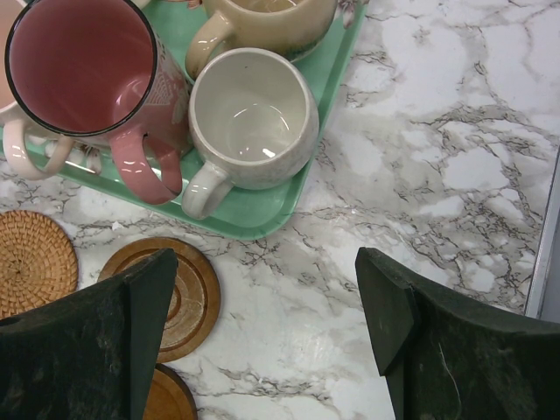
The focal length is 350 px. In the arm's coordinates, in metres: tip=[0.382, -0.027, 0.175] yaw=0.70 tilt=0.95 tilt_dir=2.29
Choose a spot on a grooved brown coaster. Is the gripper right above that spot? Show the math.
Grooved brown coaster: pixel (193, 312)
Going straight down, the gripper lands at: (275, 244)
Gap right in the picture ~ -0.072 m
Gap up in the picture ~ -0.059 m
Picture right, in the arm's axes = (cos(yaw), sin(yaw)) = (cos(0.70), sin(0.70)) = (0.765, 0.644)
Picture up, in the arm's axes = (-sin(yaw), cos(yaw)) = (-0.644, 0.765)
Move = gap right * picture right + gap up * picture up = -0.072 * (0.765, 0.644) + (-0.059) * (-0.644, 0.765) = (-0.017, -0.092) m
Goal = tip + move = (0.382, -0.027) + (-0.017, -0.092) = (0.365, -0.119) m
Length of the move = sqrt((-0.017)**2 + (-0.092)**2) = 0.094 m
Lined up (within 0.02 m)? 0.094 >= 0.02, so no
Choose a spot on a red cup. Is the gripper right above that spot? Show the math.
Red cup: pixel (92, 73)
Going straight down, the gripper lands at: (275, 244)
Gap right in the picture ~ -0.131 m
Gap up in the picture ~ 0.126 m
Picture right, in the arm's axes = (cos(yaw), sin(yaw)) = (cos(0.70), sin(0.70)) = (0.765, 0.644)
Picture up, in the arm's axes = (-sin(yaw), cos(yaw)) = (-0.644, 0.765)
Move = gap right * picture right + gap up * picture up = -0.131 * (0.765, 0.644) + 0.126 * (-0.644, 0.765) = (-0.181, 0.012) m
Goal = tip + move = (0.382, -0.027) + (-0.181, 0.012) = (0.201, -0.015) m
Length of the move = sqrt((-0.181)**2 + 0.012**2) = 0.181 m
Lined up (within 0.02 m)? 0.181 >= 0.02, so no
